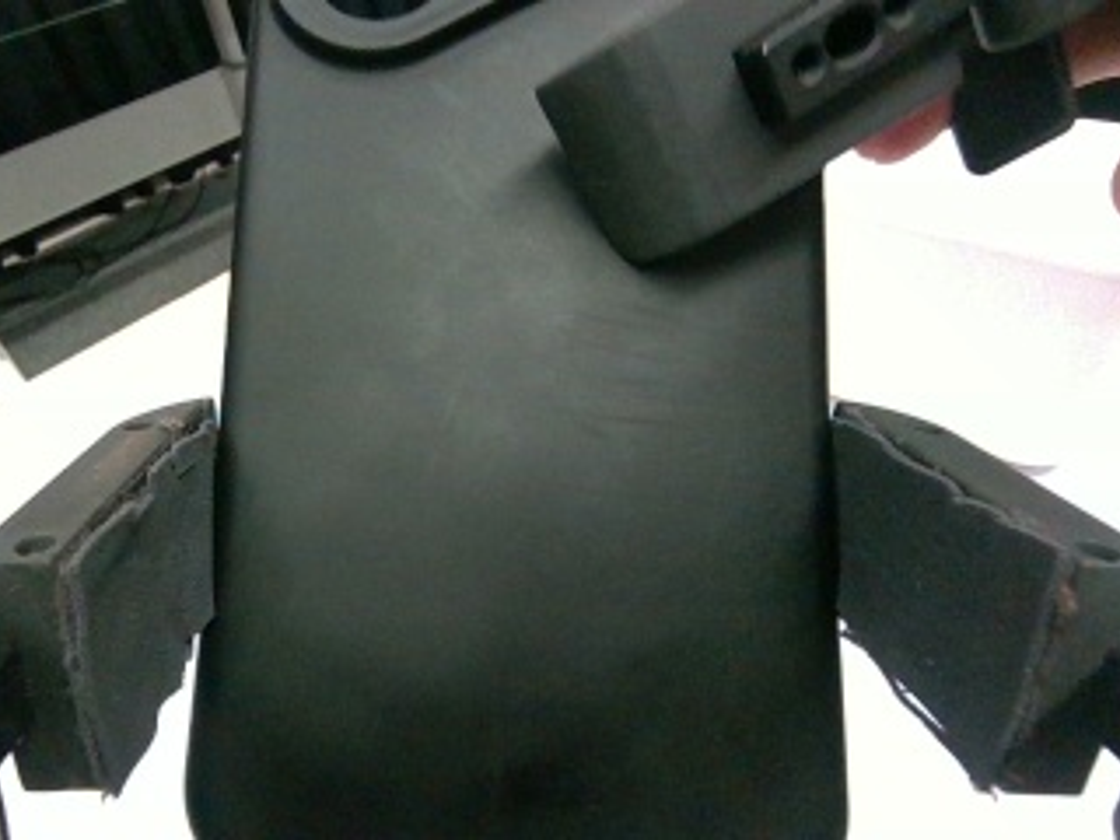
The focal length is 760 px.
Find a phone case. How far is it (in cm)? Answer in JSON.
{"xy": [512, 488], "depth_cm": 8.7}
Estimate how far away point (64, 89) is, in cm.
165.9
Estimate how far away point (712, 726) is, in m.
0.083
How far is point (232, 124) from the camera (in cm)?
177.9
